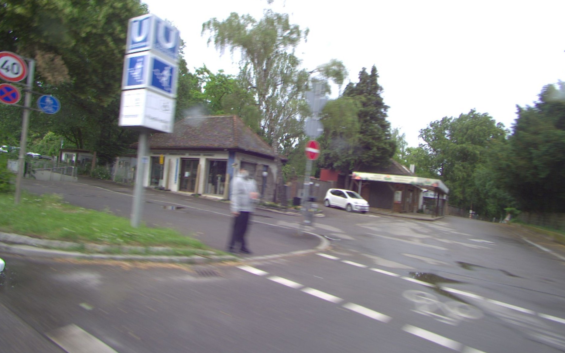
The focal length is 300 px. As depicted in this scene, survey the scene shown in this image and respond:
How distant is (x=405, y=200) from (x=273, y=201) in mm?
14552

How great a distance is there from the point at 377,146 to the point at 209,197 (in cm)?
1377

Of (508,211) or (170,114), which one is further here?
(508,211)

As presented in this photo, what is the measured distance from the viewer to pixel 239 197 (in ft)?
19.3

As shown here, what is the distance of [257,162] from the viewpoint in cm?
2092

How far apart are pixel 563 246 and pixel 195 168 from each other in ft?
77.7

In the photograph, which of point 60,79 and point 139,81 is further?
point 60,79

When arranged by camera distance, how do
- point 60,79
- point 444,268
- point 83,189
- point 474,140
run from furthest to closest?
point 474,140, point 83,189, point 60,79, point 444,268

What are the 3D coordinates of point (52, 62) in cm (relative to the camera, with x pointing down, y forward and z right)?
(-278, 779, -585)

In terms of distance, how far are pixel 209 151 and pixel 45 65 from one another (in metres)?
12.6

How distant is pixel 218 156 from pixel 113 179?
1092 cm

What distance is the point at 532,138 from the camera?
18203mm

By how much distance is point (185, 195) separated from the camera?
784 inches

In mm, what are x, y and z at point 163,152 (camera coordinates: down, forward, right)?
(-1698, 22426, -8852)

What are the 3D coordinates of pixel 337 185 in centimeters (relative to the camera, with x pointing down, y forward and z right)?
(82, 2675, 491)

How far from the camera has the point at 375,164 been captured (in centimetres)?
2480

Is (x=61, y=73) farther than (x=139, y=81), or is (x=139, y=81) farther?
(x=61, y=73)

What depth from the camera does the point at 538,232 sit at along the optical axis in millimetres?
21571

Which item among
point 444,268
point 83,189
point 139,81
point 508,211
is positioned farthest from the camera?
point 508,211

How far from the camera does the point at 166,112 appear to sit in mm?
6284

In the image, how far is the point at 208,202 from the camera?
17.3 metres

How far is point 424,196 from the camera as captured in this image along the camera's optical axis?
123 ft

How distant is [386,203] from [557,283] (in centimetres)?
1888
